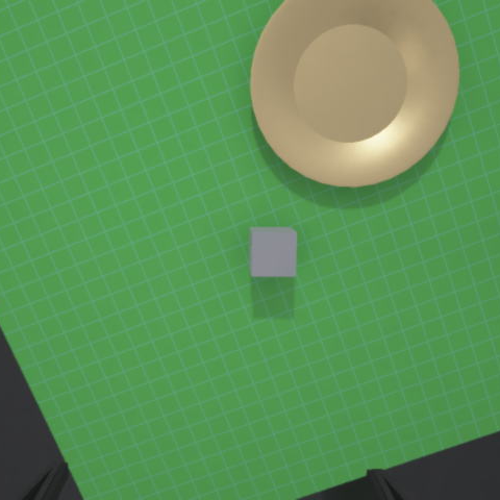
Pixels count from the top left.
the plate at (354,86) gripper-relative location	104 mm to the right, then 136 mm up, then 276 mm forward
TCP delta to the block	40 mm to the right, then 11 mm up, then 242 mm forward
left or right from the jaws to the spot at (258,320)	right
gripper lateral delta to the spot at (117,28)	82 mm to the left
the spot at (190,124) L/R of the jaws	left
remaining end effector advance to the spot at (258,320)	274 mm
